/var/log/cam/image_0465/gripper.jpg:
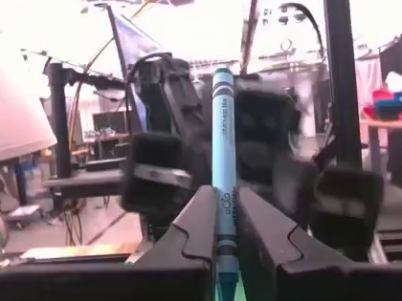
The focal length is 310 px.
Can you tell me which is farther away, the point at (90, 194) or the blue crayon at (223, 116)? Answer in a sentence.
Between the point at (90, 194) and the blue crayon at (223, 116), the object deeper in the scene is the point at (90, 194).
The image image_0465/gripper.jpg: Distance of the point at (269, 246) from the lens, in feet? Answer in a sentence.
The distance between the camera and the point at (269, 246) comes out to 0.2 ft.
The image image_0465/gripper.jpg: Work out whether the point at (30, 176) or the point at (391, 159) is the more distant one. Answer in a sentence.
Of the point at (30, 176) and the point at (391, 159), the more remote from the camera is the point at (30, 176).
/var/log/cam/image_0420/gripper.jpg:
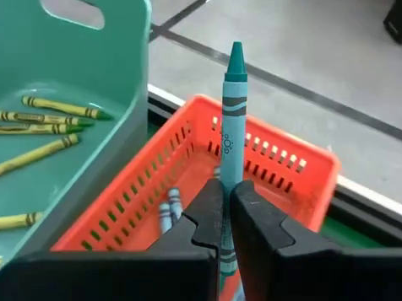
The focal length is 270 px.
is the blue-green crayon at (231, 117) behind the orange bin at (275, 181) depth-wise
no
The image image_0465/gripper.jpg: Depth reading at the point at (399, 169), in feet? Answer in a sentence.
Looking through the camera, the point at (399, 169) is about 9.3 ft away.
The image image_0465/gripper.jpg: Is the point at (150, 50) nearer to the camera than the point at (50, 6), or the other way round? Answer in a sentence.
Weighing the point at (50, 6) against the point at (150, 50) for camera distance, the nearer is the point at (150, 50).
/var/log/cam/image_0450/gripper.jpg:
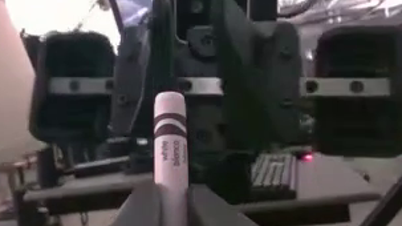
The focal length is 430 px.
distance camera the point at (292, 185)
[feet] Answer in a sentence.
The point at (292, 185) sits 3.2 ft from the camera.
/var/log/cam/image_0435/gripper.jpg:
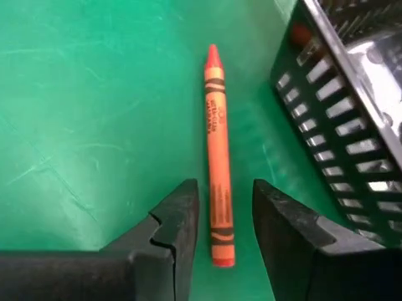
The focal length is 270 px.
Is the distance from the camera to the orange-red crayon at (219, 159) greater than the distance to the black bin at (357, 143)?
yes
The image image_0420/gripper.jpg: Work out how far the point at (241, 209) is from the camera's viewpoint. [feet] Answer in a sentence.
Looking through the camera, the point at (241, 209) is about 0.3 ft away.
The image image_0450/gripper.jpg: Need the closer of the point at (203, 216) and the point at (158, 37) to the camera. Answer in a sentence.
Out of the point at (203, 216) and the point at (158, 37), closest to the camera is the point at (203, 216).
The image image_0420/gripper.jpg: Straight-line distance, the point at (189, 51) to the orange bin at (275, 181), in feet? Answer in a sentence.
The direct distance between the point at (189, 51) and the orange bin at (275, 181) works out to 5.3 ft.
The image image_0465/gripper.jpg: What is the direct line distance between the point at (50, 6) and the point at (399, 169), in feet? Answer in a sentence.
The straight-line distance between the point at (50, 6) and the point at (399, 169) is 13.4 ft.
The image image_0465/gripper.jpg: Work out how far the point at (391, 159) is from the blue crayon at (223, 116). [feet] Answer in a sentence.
As the crow flies, the point at (391, 159) to the blue crayon at (223, 116) is 10.9 ft.
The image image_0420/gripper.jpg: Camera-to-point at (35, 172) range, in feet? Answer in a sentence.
The distance from the camera to the point at (35, 172) is 0.7 ft.
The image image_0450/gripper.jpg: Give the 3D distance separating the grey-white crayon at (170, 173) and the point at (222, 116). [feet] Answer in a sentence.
The actual distance between the grey-white crayon at (170, 173) and the point at (222, 116) is close to 0.4 ft.
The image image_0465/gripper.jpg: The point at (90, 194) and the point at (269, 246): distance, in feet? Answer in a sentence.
The point at (269, 246) lies at a distance from the point at (90, 194) of about 3.4 ft.
